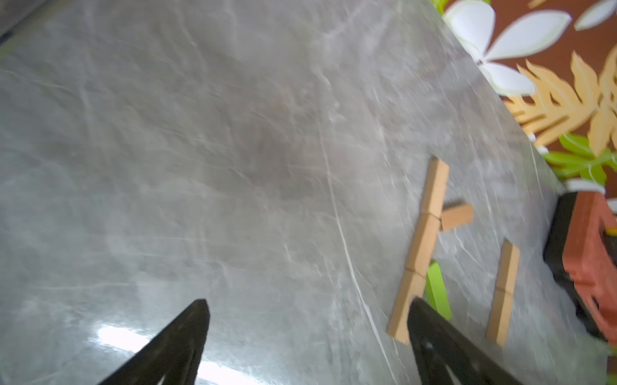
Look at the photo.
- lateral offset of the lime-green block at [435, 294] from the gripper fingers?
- 0.168 metres to the right
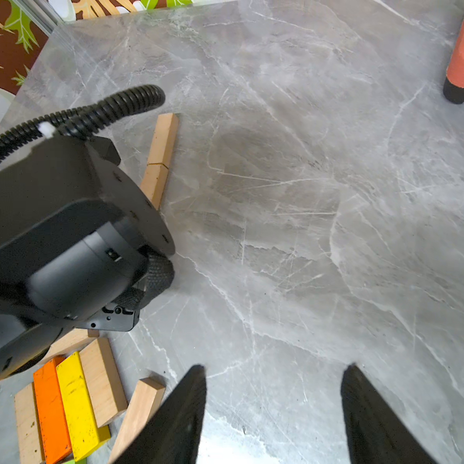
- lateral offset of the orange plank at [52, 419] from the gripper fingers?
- 0.224 metres to the left
